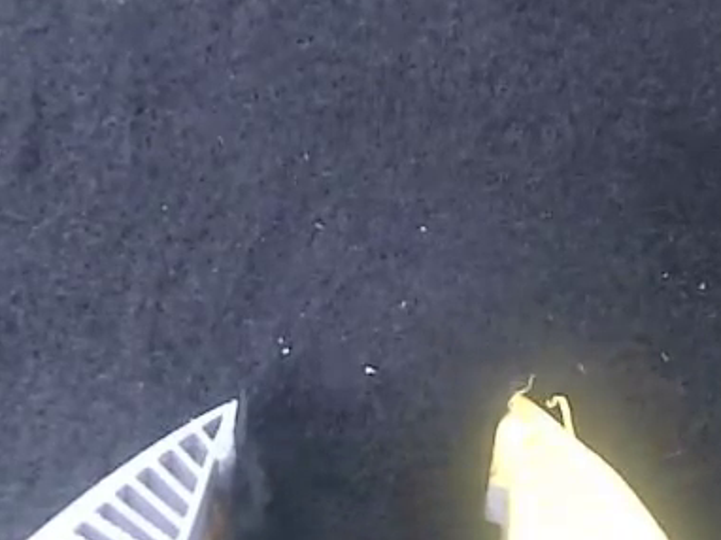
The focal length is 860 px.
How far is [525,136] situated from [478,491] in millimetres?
57

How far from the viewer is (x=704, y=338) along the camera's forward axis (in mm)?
140

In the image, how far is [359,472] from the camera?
5.14 inches

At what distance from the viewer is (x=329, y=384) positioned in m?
0.132

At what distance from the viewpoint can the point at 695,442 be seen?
0.138m

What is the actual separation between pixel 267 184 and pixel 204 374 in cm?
3.1

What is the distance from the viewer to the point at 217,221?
0.133 metres

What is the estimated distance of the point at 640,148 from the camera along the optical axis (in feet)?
0.472

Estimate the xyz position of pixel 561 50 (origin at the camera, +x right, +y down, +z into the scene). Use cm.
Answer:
(3.3, -3.6, 14.4)

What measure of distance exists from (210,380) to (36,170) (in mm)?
42

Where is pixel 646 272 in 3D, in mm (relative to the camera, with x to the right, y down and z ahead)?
(46, 1, 141)

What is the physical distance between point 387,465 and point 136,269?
0.161ft

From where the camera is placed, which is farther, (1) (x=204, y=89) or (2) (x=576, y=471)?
(1) (x=204, y=89)

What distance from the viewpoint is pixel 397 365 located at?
133mm

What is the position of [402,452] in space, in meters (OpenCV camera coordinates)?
(0.007, 0.028, 0.132)

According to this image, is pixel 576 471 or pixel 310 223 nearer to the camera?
pixel 576 471

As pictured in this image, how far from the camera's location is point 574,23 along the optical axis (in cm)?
14.5

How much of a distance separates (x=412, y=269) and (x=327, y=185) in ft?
0.062

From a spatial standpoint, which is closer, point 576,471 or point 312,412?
point 576,471

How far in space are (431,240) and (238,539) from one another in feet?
0.180

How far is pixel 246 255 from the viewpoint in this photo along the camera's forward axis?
13.3 centimetres
